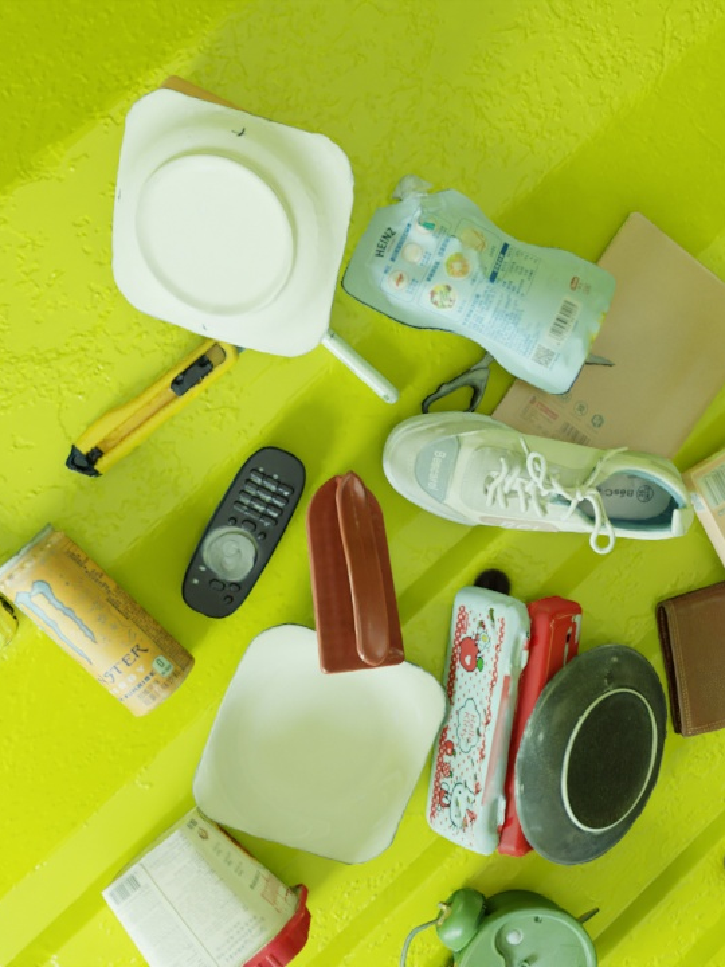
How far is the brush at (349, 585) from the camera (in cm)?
90.4
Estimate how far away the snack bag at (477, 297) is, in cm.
92.6
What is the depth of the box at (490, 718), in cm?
97.0
